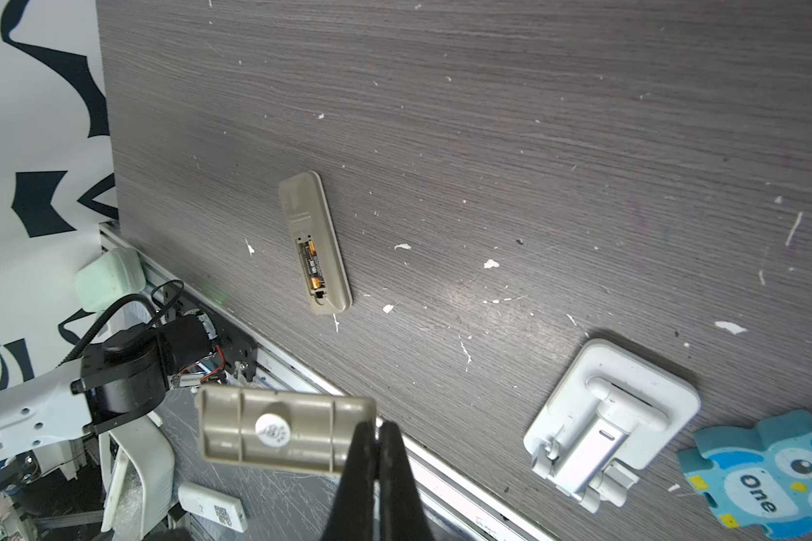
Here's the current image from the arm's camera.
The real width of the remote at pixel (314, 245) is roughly 4 centimetres.
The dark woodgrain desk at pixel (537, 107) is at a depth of 21 centimetres.
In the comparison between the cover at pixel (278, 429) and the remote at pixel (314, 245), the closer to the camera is the cover.
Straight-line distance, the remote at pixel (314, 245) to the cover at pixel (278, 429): 22 centimetres.
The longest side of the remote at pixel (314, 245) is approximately 13 centimetres.
